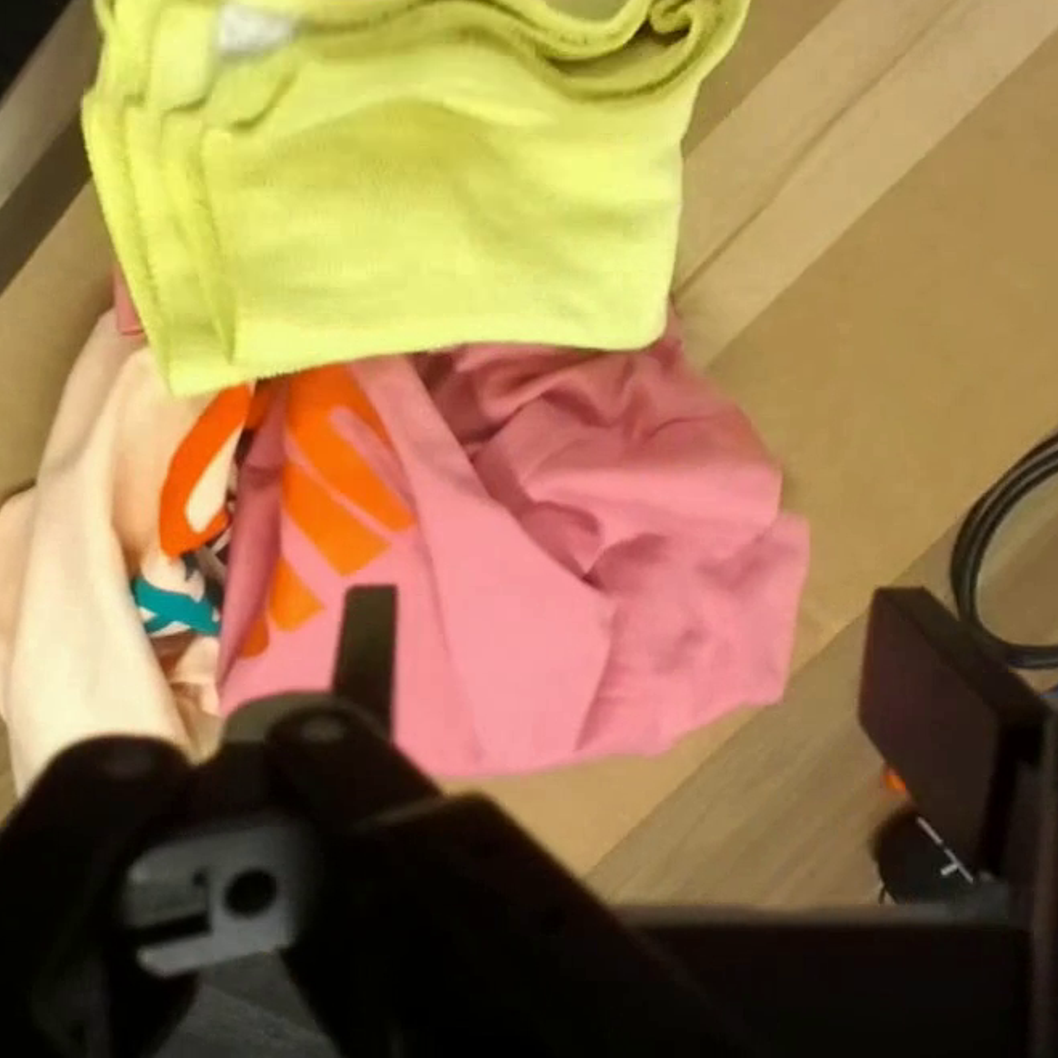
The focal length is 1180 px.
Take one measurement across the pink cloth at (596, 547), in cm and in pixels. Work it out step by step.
True size ≈ 19.9 cm
Opposite edges: (226, 589), (804, 525)
Apparent size = √((804 − 226)² + (589 − 525)²) = 582 px
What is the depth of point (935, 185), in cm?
42.8
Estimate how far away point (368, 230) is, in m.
0.29
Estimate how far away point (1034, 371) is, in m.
0.48
